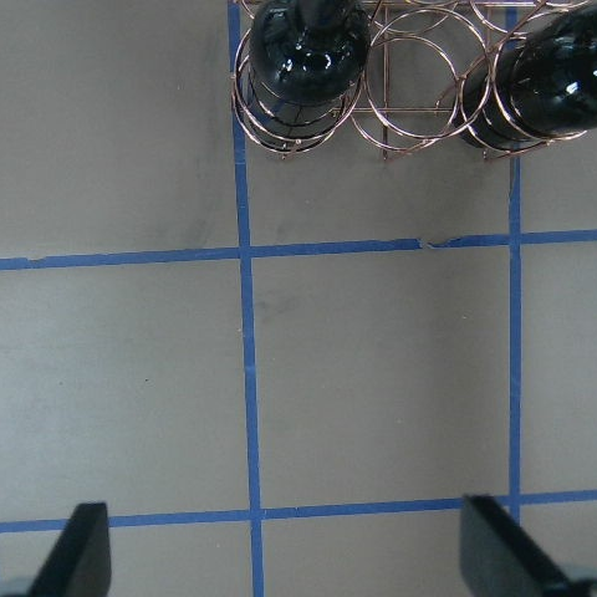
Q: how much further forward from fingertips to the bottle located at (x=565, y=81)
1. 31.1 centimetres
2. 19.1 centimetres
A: 2. 19.1 centimetres
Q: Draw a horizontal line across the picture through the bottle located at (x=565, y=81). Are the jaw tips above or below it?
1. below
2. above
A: 1. below
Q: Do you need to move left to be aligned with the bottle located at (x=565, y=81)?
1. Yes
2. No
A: 2. No
